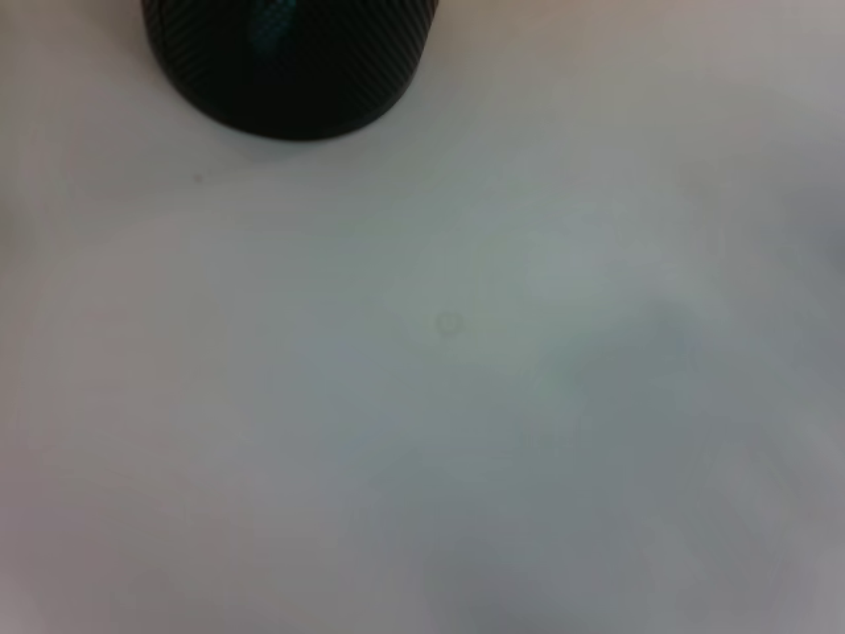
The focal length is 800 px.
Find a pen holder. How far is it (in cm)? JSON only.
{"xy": [292, 60], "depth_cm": 19.1}
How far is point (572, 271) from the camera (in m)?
0.227
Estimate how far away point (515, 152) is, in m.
0.235
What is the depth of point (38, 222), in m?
0.202
